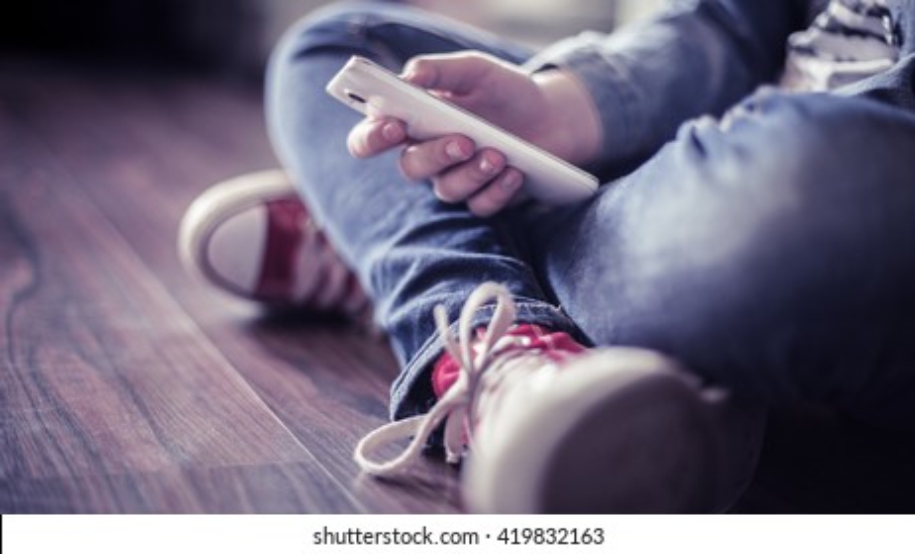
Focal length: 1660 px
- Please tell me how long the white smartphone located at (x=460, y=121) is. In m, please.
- 0.14 m
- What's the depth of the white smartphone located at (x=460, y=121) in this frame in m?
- 0.79 m
